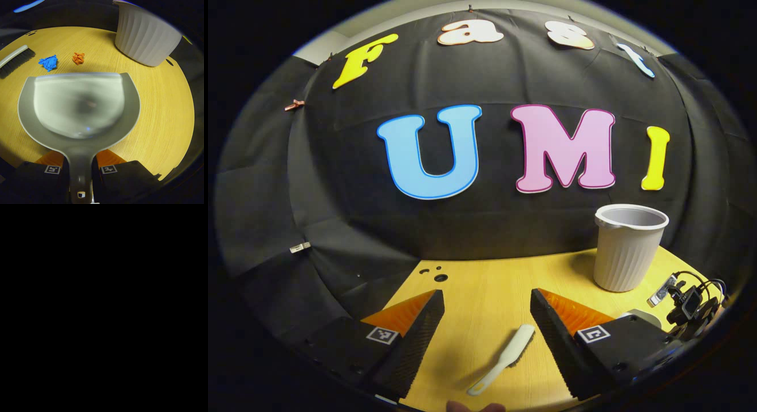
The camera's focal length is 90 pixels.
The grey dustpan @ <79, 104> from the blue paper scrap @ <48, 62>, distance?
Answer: ~13.5 cm
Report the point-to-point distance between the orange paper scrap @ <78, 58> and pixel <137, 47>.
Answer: Just about 16.6 cm.
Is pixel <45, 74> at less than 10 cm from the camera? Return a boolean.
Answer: false
